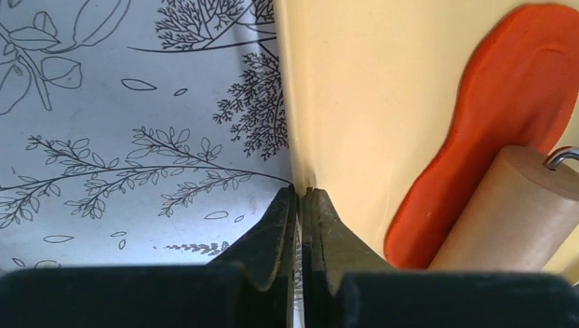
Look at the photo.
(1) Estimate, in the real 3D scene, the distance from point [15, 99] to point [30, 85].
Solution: 0.6 cm.
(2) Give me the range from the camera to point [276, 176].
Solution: 14.8 cm.
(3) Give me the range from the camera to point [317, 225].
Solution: 10.2 cm.
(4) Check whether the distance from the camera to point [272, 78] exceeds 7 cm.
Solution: Yep.
